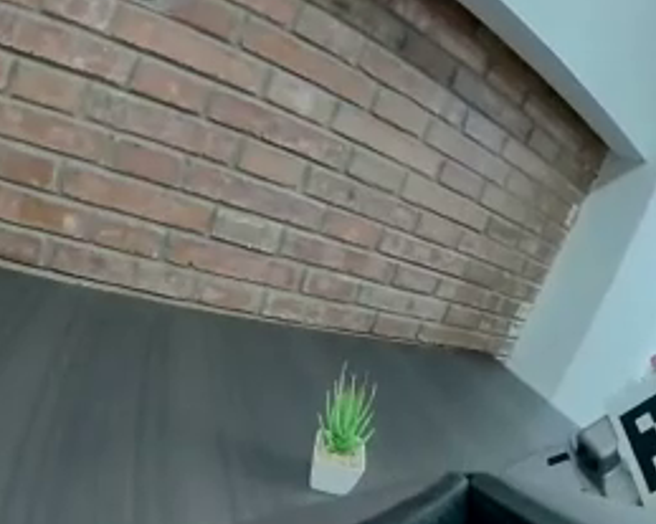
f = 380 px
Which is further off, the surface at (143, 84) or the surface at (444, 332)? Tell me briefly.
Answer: Probably the surface at (444, 332).
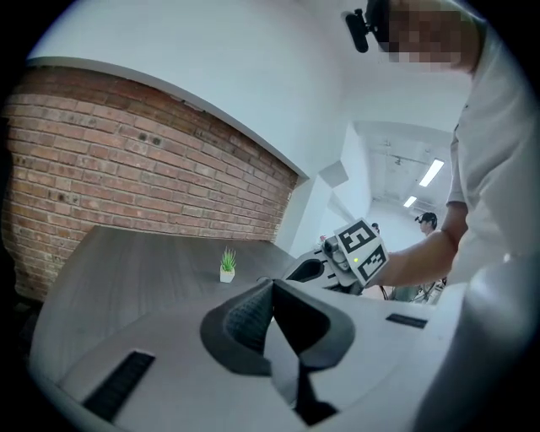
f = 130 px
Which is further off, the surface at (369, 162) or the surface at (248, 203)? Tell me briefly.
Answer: Probably the surface at (369, 162).
